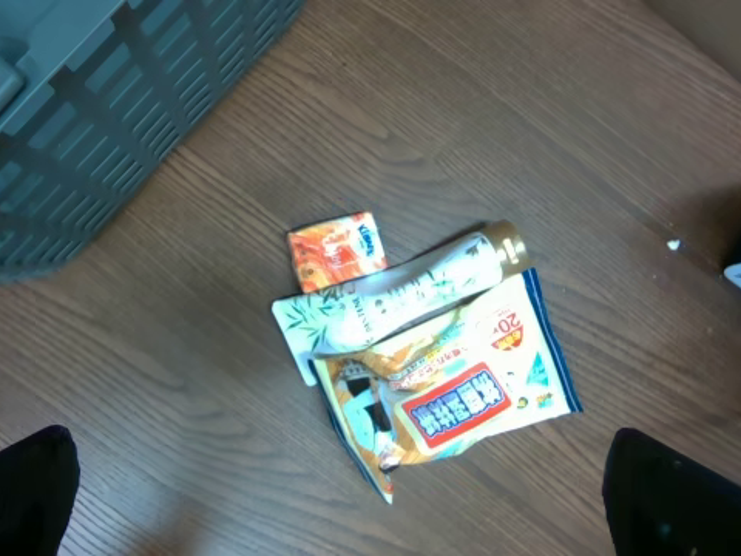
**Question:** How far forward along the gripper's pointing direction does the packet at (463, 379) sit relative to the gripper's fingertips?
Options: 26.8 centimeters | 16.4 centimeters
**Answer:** 26.8 centimeters

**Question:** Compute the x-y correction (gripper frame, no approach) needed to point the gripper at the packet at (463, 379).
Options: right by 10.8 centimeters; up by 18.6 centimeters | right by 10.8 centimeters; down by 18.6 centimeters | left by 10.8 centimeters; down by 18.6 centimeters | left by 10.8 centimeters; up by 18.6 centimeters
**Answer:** right by 10.8 centimeters; down by 18.6 centimeters

